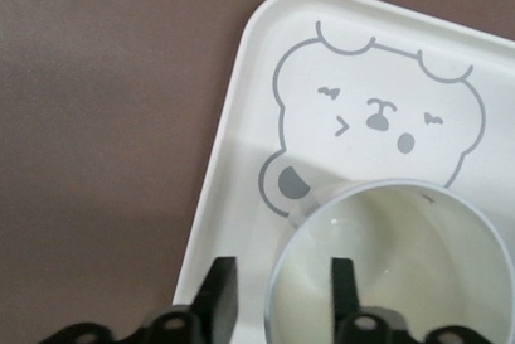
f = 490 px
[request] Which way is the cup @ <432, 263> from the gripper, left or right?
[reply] Confirmed: right.
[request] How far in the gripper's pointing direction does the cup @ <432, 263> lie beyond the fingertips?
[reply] 2.7 cm ahead.
